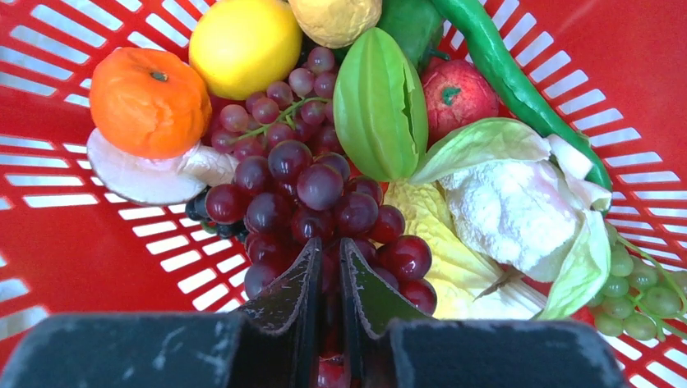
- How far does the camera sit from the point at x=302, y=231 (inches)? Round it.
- 6 inches
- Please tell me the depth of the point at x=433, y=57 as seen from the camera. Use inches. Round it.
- 10 inches
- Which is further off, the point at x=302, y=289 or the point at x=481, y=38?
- the point at x=481, y=38
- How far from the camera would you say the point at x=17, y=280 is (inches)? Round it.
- 6 inches
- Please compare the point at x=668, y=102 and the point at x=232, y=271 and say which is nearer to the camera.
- the point at x=668, y=102
